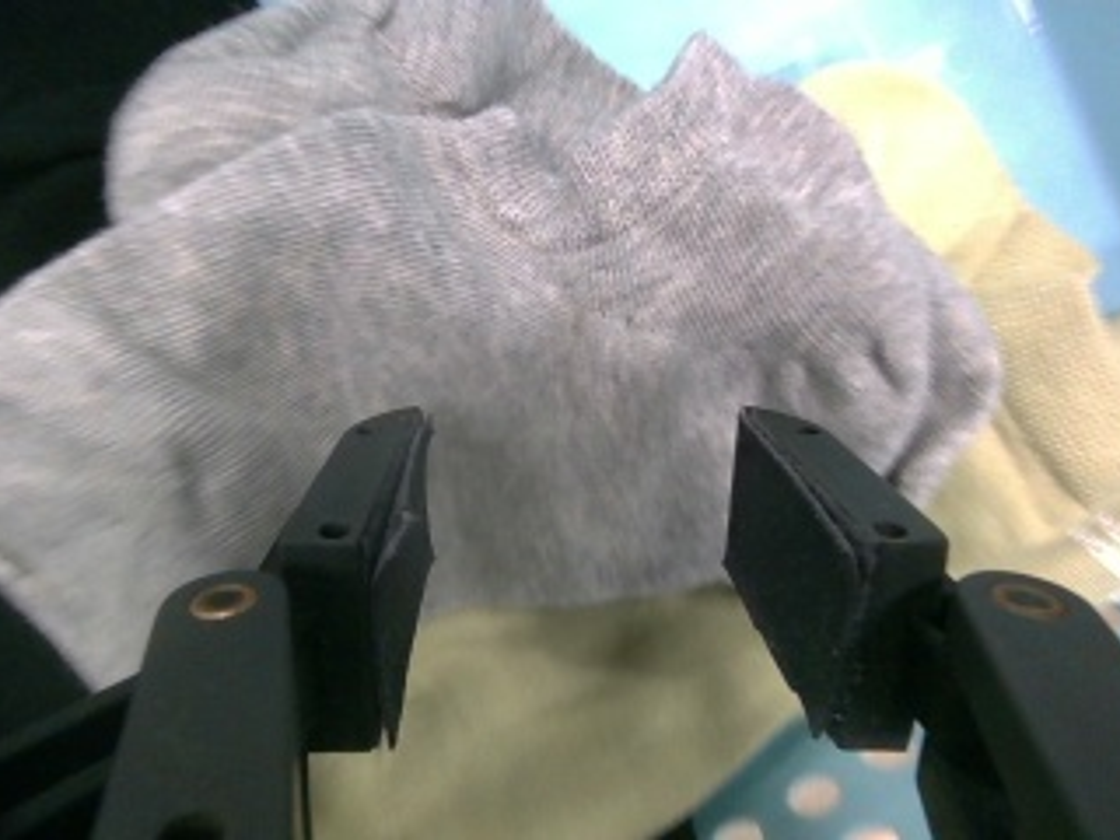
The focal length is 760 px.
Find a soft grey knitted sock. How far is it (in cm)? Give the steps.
Position in the image: (593, 288)
Opposite edges: (404, 116), (507, 602)
Span in the image = √((507 − 404)² + (602 − 116)²) = 497 px
Actual span ≈ 7.9 cm
Distance from the camera = focal length × actual span / span in the image = 760 × 7.9 / 497 = 12.1 cm
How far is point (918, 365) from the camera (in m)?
0.11
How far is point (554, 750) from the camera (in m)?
0.13
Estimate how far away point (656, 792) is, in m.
0.12
